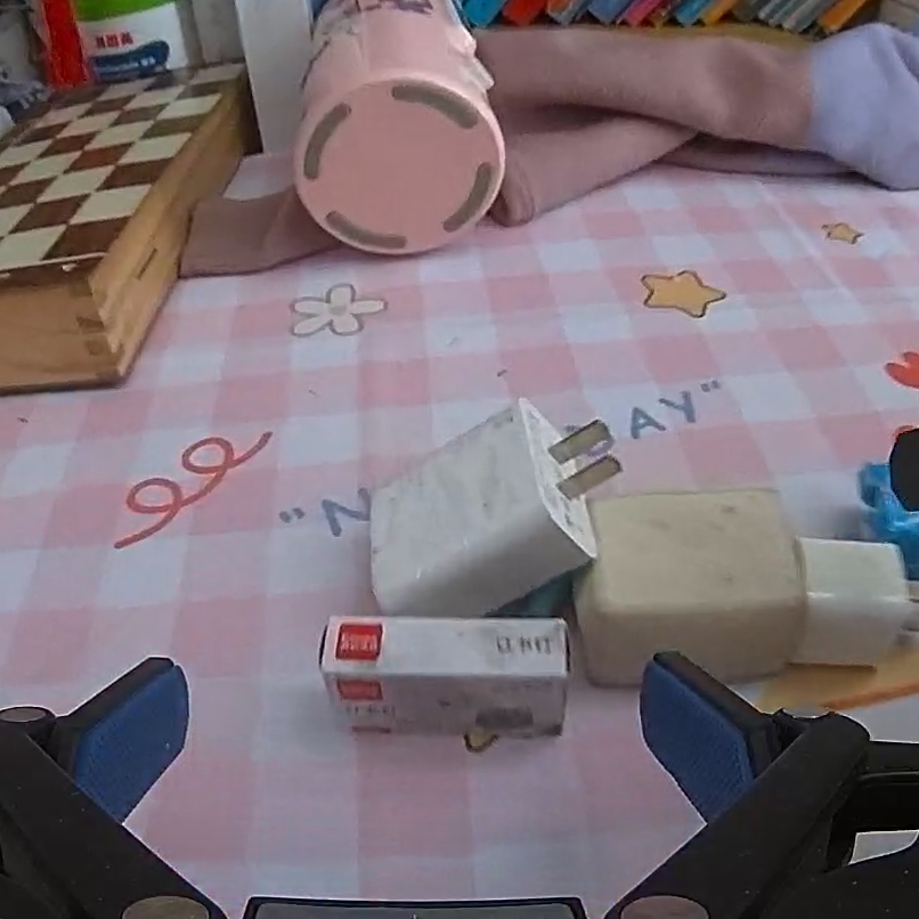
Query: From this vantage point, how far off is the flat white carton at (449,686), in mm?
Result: 184 mm from the camera.
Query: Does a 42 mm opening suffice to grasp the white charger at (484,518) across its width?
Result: no
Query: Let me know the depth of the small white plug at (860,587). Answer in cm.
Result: Depth: 18.8 cm.
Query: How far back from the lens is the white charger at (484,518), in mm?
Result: The depth is 197 mm.
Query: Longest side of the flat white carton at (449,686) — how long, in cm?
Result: About 5.4 cm.
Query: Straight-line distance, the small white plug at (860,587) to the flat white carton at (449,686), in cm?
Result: It comes to 10.3 cm.
